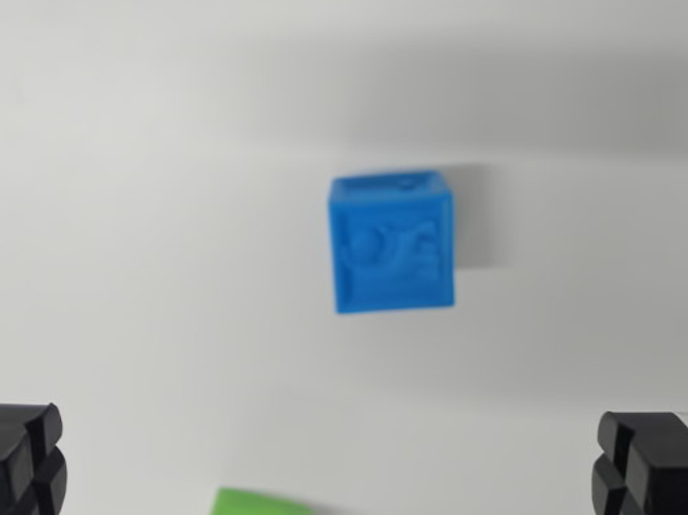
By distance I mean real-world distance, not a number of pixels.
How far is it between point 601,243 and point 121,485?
0.974ft

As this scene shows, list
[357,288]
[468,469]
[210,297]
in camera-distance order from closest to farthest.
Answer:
[357,288] → [210,297] → [468,469]

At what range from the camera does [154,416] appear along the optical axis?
378 mm

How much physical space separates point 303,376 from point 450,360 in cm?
8.1

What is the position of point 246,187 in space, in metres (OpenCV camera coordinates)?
(-0.050, -0.036, 0.341)

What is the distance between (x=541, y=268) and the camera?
13.79 inches

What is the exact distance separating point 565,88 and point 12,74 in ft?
0.880

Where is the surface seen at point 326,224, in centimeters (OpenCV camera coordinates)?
(-0.9, -1.7, 34.6)

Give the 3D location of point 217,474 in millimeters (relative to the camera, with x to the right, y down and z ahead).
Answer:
(-72, 124, 387)

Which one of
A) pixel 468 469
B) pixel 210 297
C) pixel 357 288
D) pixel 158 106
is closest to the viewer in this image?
pixel 357 288

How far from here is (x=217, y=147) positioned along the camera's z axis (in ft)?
1.103

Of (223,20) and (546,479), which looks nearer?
(223,20)

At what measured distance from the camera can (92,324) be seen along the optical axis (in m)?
0.363

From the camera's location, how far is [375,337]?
36.2 centimetres

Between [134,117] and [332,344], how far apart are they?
15.5 centimetres

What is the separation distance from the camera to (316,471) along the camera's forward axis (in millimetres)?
385

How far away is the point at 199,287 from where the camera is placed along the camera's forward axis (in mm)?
356

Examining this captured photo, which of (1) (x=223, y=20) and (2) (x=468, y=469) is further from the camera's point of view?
(2) (x=468, y=469)

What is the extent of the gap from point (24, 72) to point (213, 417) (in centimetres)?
20.3

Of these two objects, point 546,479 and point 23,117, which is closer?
point 23,117

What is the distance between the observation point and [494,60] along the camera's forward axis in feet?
1.058

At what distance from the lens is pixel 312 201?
0.342 metres

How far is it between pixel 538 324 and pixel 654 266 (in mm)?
65
